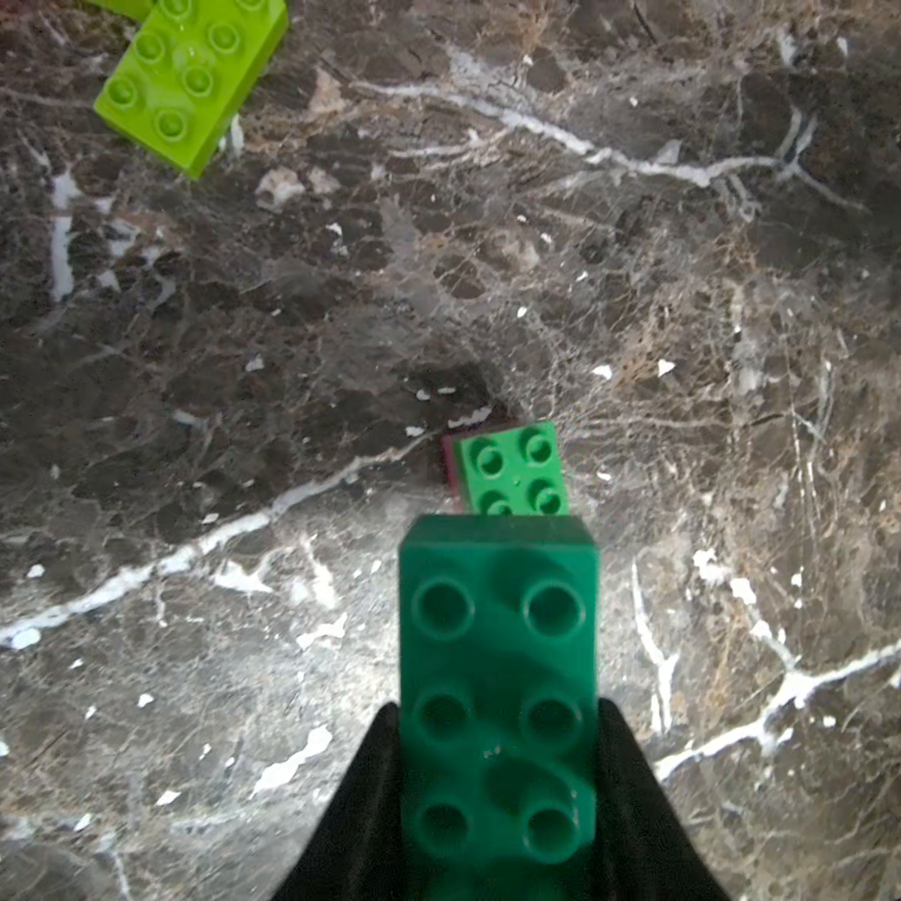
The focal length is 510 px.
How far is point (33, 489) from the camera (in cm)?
16.5
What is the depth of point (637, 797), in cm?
6.9
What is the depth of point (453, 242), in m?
0.194
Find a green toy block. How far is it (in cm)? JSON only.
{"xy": [511, 468], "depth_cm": 16.0}
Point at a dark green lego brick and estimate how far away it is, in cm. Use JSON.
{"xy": [498, 624], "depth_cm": 7.6}
